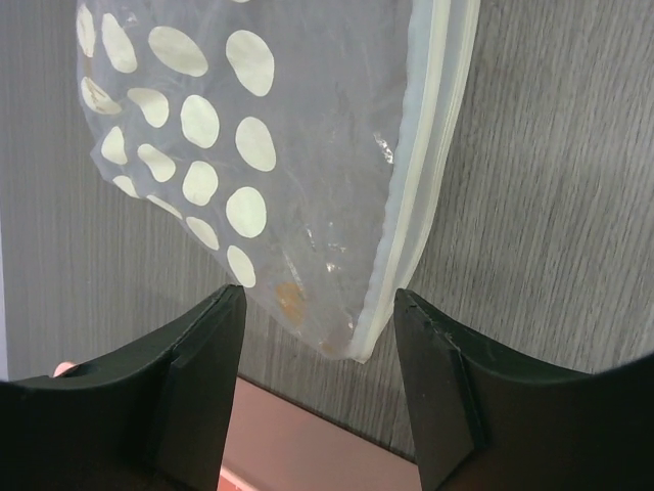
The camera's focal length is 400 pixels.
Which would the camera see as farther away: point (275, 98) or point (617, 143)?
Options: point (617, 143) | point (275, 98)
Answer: point (275, 98)
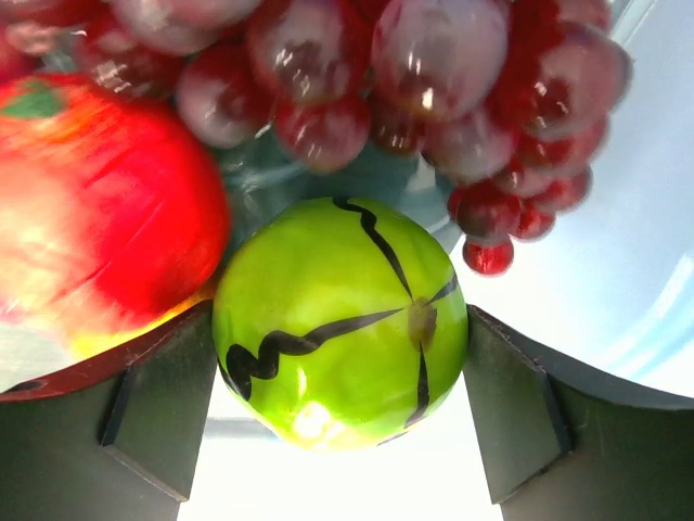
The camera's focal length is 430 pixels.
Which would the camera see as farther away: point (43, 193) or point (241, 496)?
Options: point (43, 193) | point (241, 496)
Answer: point (241, 496)
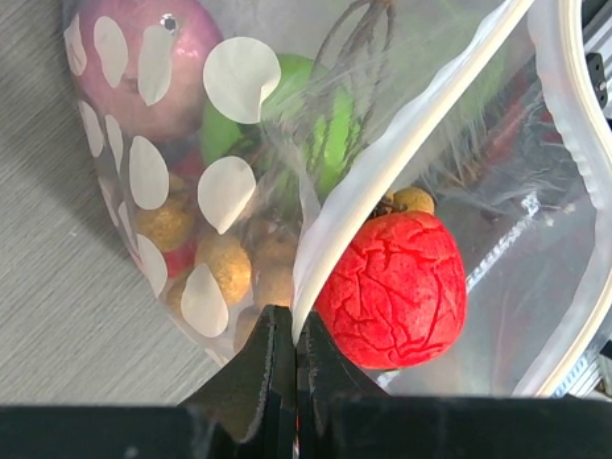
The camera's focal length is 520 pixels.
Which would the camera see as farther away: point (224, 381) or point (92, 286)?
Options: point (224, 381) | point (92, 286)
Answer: point (92, 286)
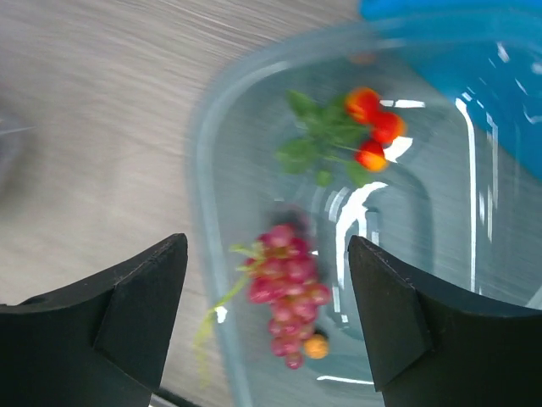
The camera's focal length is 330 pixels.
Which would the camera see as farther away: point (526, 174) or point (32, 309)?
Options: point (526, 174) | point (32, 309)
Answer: point (526, 174)
